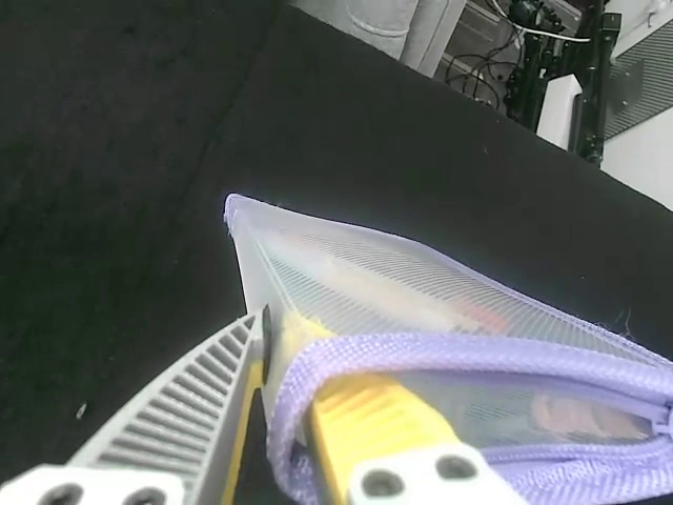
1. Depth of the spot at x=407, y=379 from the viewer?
~109 millimetres.
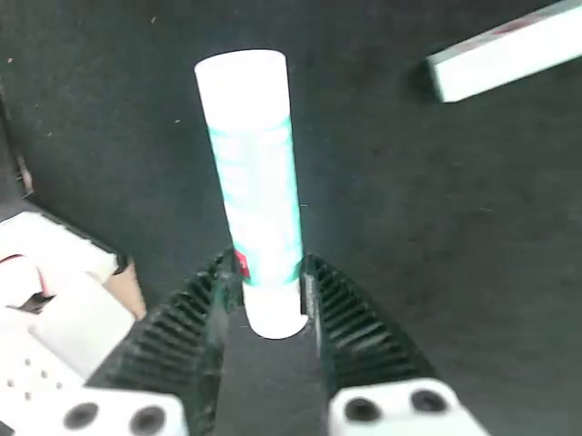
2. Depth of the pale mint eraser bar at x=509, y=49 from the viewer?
~159 millimetres.
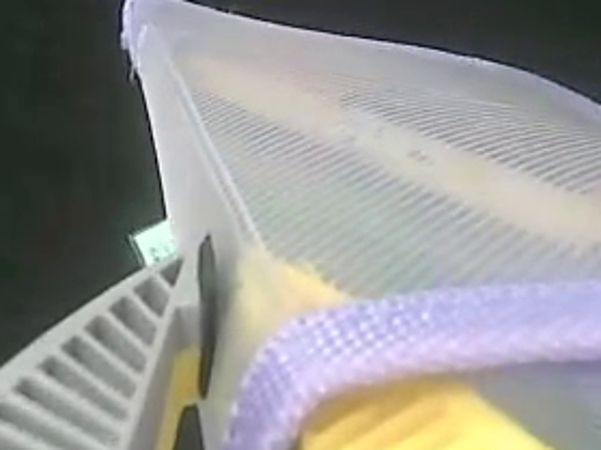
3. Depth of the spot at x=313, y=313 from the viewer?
~108 millimetres.
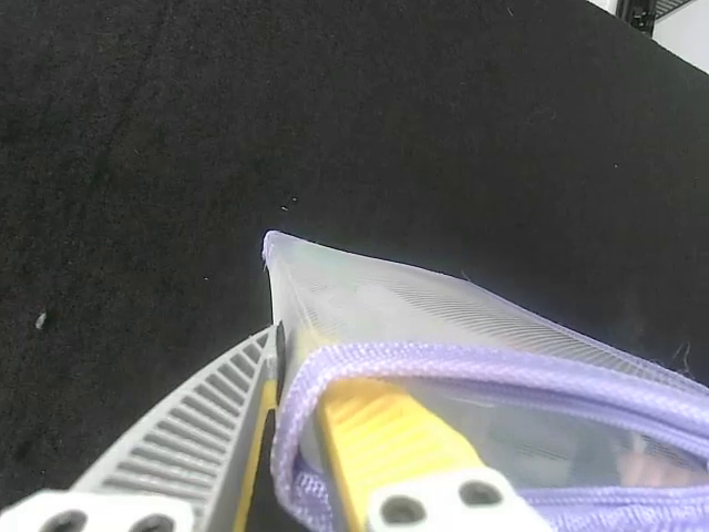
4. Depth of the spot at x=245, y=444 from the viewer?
~100 millimetres.
